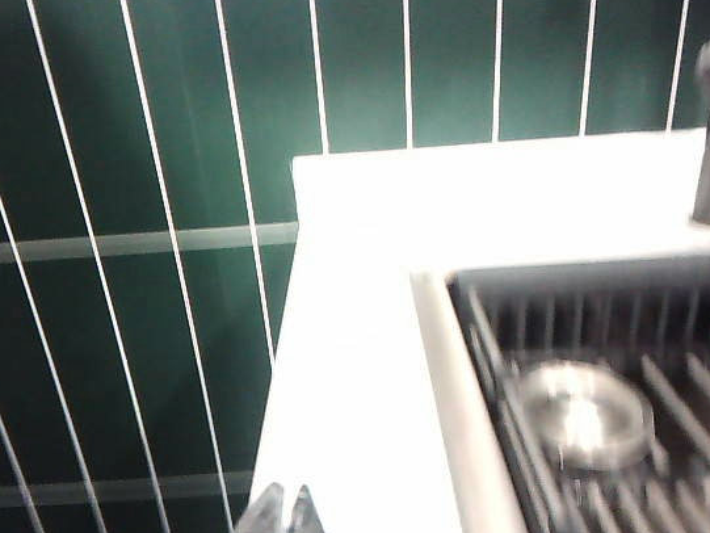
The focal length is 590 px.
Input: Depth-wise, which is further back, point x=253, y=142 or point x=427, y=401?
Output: Point x=253, y=142.
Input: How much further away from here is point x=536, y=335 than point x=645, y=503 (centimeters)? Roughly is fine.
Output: 11 centimetres.
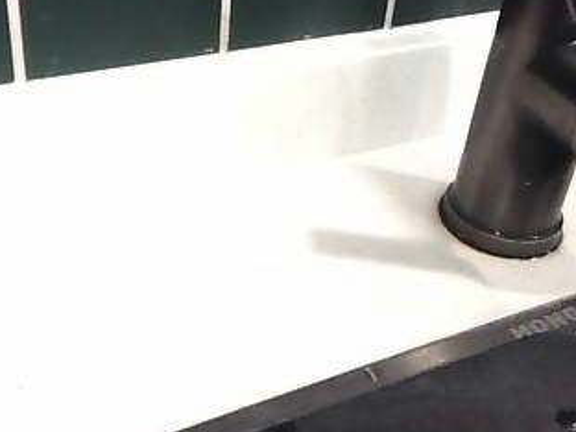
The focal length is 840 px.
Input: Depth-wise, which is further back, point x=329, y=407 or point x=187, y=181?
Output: Point x=187, y=181.
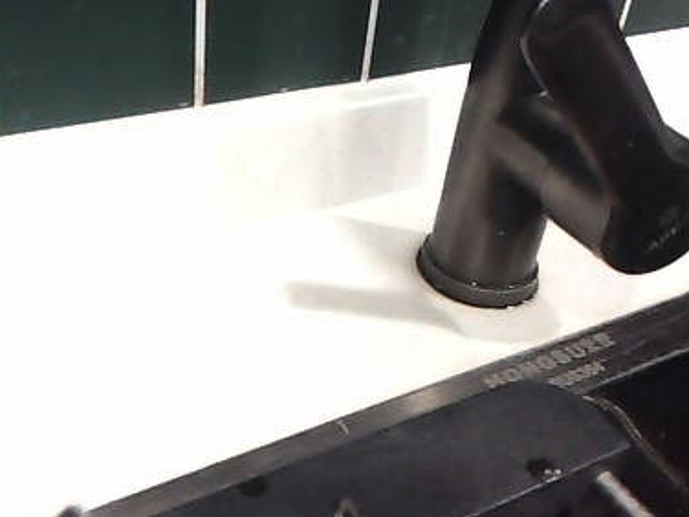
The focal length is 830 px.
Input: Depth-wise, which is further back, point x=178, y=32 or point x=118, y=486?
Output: Point x=178, y=32.
